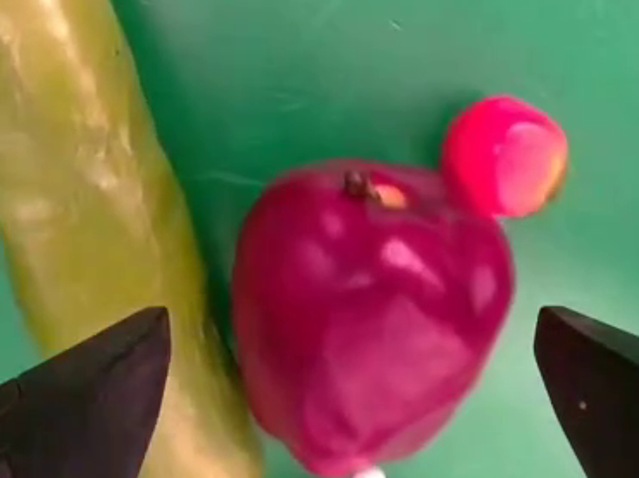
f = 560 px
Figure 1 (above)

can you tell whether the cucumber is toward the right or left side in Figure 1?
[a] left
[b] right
a
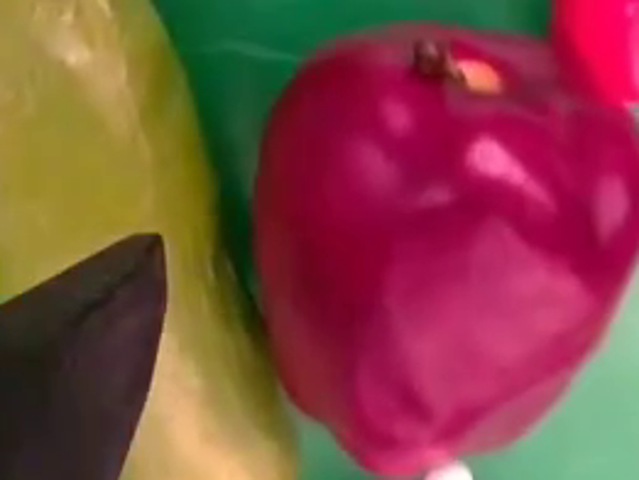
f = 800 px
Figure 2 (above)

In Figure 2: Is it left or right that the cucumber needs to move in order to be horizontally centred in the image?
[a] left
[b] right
b
